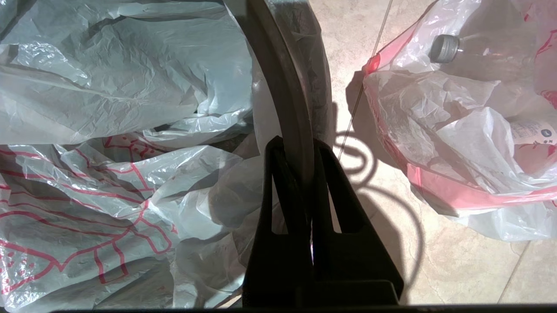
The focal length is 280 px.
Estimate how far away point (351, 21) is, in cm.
33.1
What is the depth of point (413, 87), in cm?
19.4
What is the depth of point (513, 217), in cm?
21.6
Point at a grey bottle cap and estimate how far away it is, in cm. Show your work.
Pixel: (444, 48)
Edge pixels: (439, 63), (449, 35)
Size in the image = sqrt((449 - 439)**2 + (63 - 35)**2) = 30 px
Physical size ~ 3.0 cm
Depth = focal length * physical size / size in the image = 280 * 3.0 / 30 = 28.0 cm
